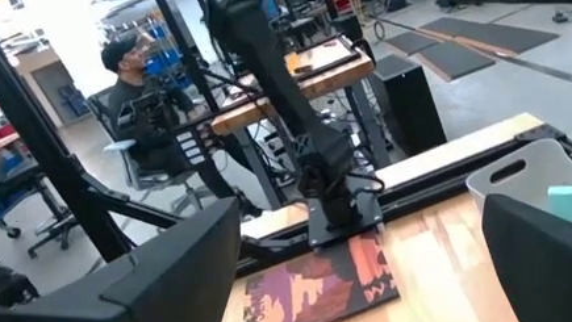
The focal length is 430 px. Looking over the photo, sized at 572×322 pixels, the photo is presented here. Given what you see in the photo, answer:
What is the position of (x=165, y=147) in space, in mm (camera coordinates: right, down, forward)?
(-569, -67, 2104)

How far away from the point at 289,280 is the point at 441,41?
179.12 inches

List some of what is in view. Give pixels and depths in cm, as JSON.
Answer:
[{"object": "person", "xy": [136, 103], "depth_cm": 197.7}]

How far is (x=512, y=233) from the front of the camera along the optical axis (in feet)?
0.29

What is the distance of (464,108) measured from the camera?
295.3 cm

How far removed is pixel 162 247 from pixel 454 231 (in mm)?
578

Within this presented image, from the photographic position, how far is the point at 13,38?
4.30m

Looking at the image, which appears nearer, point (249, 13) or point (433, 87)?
point (249, 13)

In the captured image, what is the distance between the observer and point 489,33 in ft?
13.75

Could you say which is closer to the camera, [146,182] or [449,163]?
[449,163]

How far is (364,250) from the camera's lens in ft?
2.06

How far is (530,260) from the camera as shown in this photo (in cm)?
8.2

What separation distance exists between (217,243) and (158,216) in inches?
25.19

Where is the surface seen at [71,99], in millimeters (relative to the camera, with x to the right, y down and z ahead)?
(-2238, -661, 4690)

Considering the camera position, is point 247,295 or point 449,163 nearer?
point 247,295

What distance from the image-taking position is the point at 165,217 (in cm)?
69.8

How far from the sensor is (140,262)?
72 millimetres

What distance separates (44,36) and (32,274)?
2315mm
